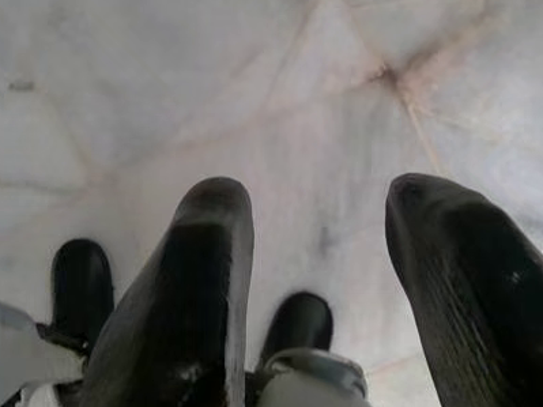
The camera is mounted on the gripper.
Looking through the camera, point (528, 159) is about 661 millimeters away.
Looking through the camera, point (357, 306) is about 661 millimeters away.
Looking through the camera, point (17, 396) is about 434 millimeters away.
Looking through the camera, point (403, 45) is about 669 millimeters away.
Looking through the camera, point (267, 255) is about 666 millimeters away.
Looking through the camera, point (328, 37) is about 673 millimeters away.
